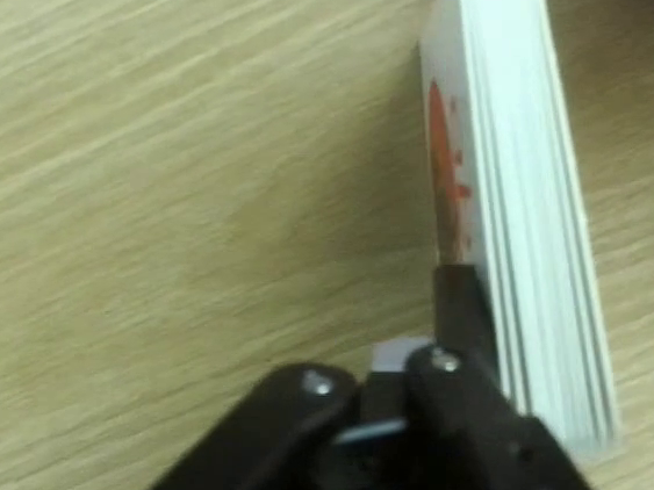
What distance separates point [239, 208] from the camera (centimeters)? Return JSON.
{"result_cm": 24.5}
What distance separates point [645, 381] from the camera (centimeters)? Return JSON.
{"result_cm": 23.9}
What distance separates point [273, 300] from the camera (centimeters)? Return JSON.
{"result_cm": 24.7}
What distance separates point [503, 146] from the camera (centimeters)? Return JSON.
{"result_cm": 15.2}
